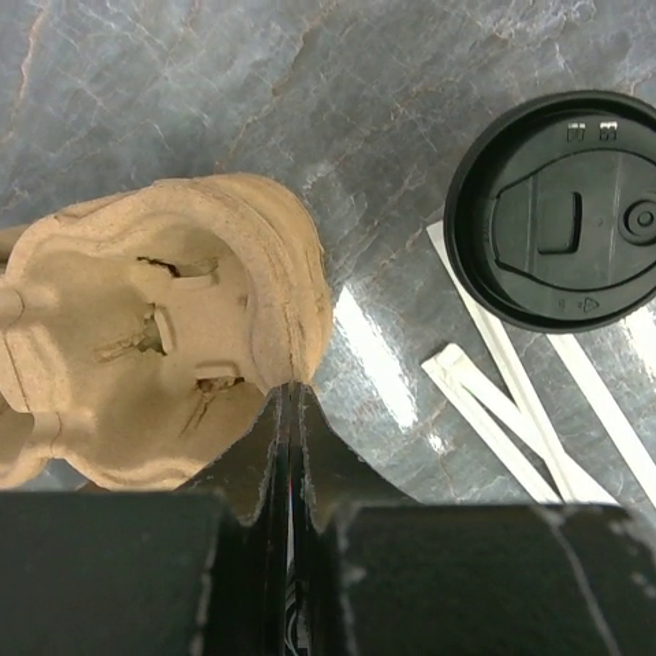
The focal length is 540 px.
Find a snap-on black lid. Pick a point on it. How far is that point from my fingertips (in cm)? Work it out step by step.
Where the fingertips would meet: at (291, 397), depth ~ 14.9 cm
Snap-on black lid: at (573, 208), depth ~ 18.6 cm
Forward = object depth - fingertip depth = 18.6 - 14.9 = 3.7 cm
Right of the fingertips ~ 9.8 cm
Down from the fingertips ~ -6.1 cm
Total distance = sqrt(forward**2 + right**2 + down**2) = sqrt(3.7**2 + 9.8**2 + (-6.1)**2) = 12.1 cm
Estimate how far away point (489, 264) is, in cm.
19.1
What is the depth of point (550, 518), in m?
0.033
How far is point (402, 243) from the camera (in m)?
0.299
